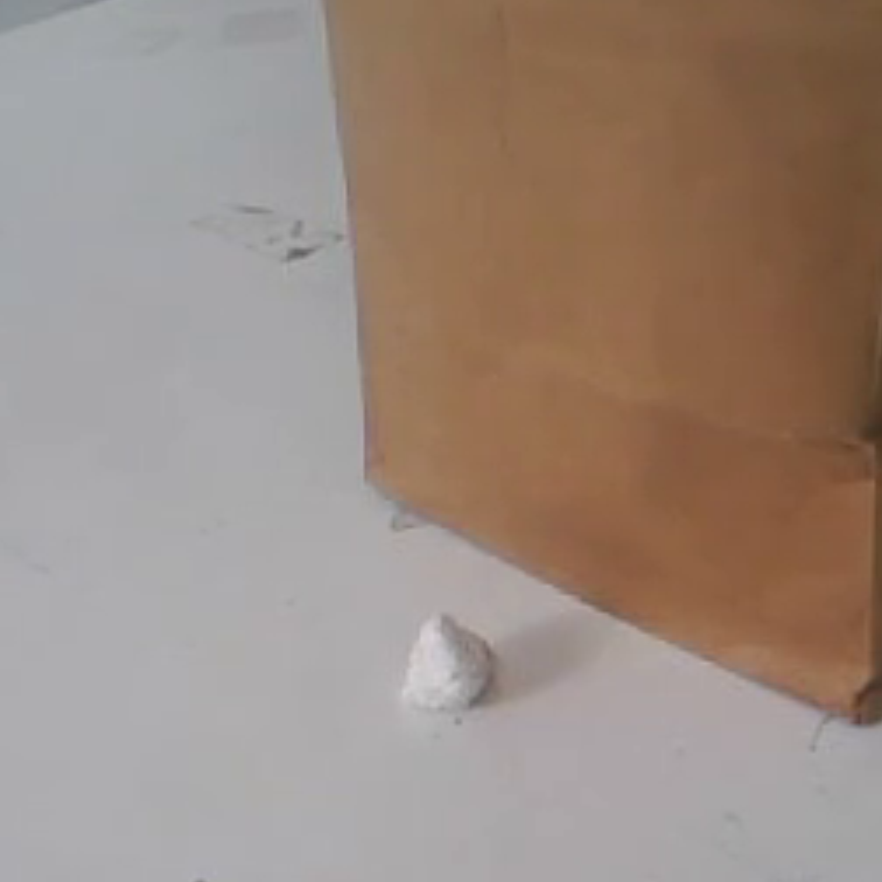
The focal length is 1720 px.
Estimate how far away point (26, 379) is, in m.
0.488
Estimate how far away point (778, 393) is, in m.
0.301
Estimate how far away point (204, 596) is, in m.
0.397
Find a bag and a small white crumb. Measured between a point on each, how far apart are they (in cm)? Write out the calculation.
Bag: at (806, 246), depth ~ 27.9 cm
Small white crumb: at (449, 673), depth ~ 35.0 cm
Offset across the image ~ 8.9 cm
Depth offset = 35.0 - 27.9 = 7.1 cm
Straight-line distance = sqrt(offset across the image**2 + depth offset**2) = sqrt(8.9**2 + 7.1**2) = 11.4 cm
